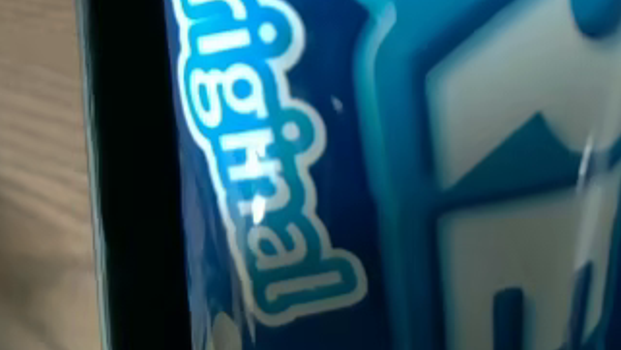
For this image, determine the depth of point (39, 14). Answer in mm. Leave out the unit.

200

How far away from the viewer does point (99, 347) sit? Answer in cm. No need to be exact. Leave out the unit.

24

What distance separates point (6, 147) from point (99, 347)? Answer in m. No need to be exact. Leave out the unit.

0.08

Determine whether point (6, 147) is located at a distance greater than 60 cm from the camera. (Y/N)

N

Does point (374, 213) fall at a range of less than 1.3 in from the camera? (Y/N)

N

